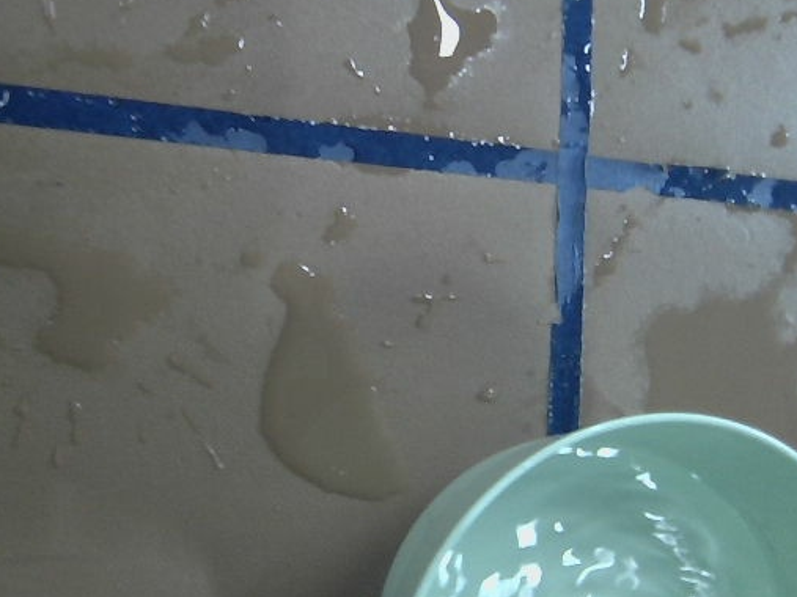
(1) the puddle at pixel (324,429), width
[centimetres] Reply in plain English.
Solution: From the image, the width of the puddle at pixel (324,429) is estimated at 2.9 cm.
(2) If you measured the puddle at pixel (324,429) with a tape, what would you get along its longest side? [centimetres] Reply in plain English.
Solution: The longest side of the puddle at pixel (324,429) is approximately 6.3 cm.
